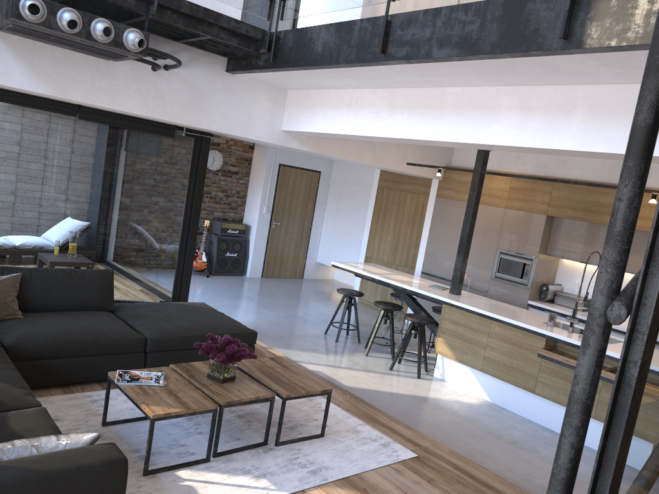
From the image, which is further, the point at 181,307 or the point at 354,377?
the point at 354,377

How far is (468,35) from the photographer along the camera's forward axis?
3659mm

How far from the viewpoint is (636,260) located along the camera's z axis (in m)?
6.62

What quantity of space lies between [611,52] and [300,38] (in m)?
2.70

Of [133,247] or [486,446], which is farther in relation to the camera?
[133,247]

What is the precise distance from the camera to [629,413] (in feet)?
1.83

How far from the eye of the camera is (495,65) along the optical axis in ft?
12.4

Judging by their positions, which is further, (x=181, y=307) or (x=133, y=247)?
(x=133, y=247)

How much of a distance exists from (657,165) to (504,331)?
9.07 feet

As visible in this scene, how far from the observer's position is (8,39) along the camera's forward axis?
4592 millimetres

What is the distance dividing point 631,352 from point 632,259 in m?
6.89

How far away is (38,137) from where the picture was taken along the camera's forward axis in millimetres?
5809

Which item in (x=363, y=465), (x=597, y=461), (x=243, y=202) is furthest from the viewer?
(x=243, y=202)

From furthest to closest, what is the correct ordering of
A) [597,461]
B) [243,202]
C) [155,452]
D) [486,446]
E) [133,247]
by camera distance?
[243,202], [133,247], [486,446], [155,452], [597,461]

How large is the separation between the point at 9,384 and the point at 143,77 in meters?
3.31

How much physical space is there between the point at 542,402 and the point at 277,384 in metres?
2.95

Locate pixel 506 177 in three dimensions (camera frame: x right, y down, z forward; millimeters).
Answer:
(2387, -1054, 7711)

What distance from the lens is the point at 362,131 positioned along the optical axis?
5.50 m

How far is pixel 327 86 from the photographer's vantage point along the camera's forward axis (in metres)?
5.73

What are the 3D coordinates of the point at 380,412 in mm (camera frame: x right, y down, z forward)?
(430, 1320, 4799)

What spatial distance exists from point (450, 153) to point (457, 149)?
0.40ft

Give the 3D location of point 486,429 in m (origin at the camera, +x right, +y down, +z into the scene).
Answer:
(1.41, 1.55, 5.11)

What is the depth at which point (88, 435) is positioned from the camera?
2.19 meters
